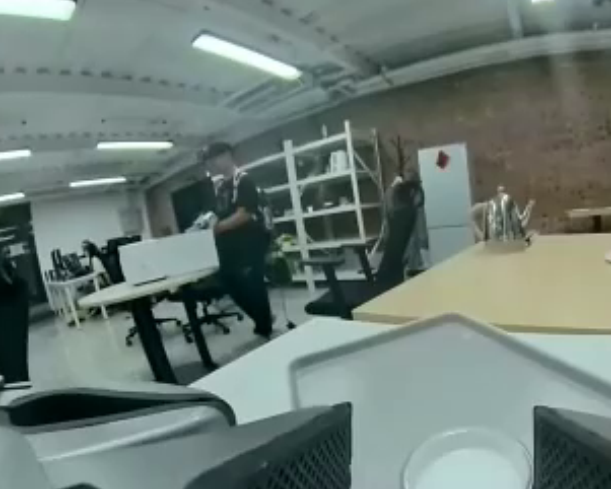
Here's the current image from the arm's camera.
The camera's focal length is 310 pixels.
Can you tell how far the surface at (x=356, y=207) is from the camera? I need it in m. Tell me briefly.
Seen from the camera, the surface at (x=356, y=207) lies at a depth of 3.54 m.
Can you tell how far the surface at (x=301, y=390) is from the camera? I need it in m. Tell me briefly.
Seen from the camera, the surface at (x=301, y=390) lies at a depth of 0.35 m.
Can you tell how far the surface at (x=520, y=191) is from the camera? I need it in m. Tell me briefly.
Seen from the camera, the surface at (x=520, y=191) lies at a depth of 2.77 m.
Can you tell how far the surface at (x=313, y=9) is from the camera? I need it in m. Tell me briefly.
Seen from the camera, the surface at (x=313, y=9) lies at a depth of 2.57 m.
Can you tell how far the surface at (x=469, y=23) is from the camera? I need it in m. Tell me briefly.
Seen from the camera, the surface at (x=469, y=23) lies at a depth of 2.52 m.
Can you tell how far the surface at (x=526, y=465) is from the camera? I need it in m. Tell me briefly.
Seen from the camera, the surface at (x=526, y=465) lies at a depth of 0.14 m.
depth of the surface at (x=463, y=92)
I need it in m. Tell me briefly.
The surface at (x=463, y=92) is at a depth of 3.05 m.
